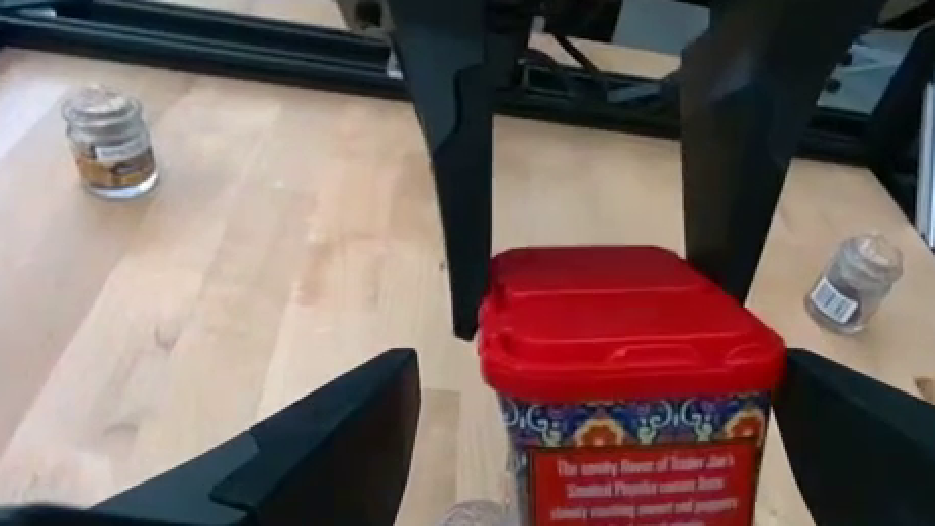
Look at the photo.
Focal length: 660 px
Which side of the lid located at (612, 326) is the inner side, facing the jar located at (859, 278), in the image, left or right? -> Right
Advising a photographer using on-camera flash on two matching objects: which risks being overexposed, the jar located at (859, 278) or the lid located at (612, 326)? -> The lid
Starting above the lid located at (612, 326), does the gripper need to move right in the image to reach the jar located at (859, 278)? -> Yes
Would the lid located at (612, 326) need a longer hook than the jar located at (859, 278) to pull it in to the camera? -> No
